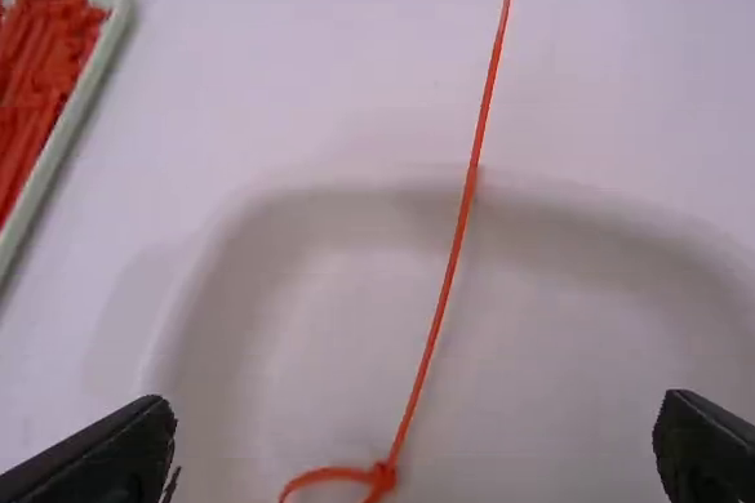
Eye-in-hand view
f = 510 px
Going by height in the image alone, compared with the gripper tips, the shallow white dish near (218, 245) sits higher.
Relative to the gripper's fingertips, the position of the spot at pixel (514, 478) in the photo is lower.
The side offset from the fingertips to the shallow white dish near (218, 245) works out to 7.1 centimeters to the left.
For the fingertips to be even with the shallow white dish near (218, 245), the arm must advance 8.9 centimeters.
